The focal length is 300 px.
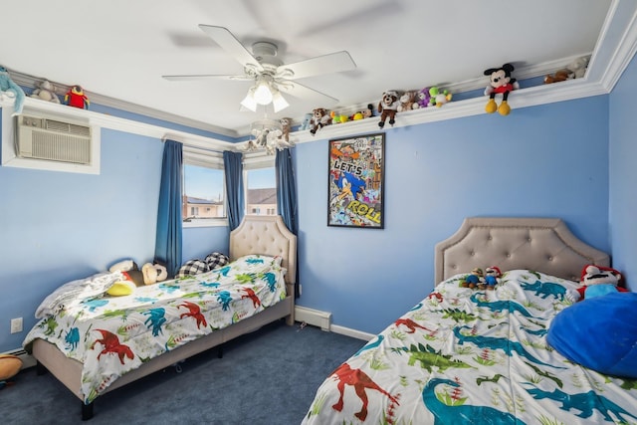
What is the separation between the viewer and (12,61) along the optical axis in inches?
89.7

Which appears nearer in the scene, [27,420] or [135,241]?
[27,420]

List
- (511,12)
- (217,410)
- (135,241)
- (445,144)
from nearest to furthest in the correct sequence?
(511,12), (217,410), (445,144), (135,241)

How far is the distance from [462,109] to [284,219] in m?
2.28

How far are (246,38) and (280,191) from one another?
2016 millimetres

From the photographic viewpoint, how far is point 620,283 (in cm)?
182

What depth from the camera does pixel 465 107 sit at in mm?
2621

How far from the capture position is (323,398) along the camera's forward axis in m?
1.09

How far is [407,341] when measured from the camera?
4.61 feet

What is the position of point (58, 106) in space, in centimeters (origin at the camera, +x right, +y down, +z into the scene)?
(-231, -94, 263)

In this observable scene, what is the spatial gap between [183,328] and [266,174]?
2359 millimetres

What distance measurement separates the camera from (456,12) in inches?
67.1

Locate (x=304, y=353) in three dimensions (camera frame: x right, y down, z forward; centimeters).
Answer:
(-14, 138, 289)

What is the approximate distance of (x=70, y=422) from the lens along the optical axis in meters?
1.92

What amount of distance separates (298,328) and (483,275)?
7.03 ft

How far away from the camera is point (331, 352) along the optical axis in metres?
2.91

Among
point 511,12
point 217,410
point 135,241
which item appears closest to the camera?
point 511,12

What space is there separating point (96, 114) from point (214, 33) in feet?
6.93

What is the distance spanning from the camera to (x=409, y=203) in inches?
116

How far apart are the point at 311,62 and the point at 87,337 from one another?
230 cm

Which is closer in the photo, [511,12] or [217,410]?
[511,12]

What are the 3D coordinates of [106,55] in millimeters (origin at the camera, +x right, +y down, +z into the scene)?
(-1556, -1157, 2184)
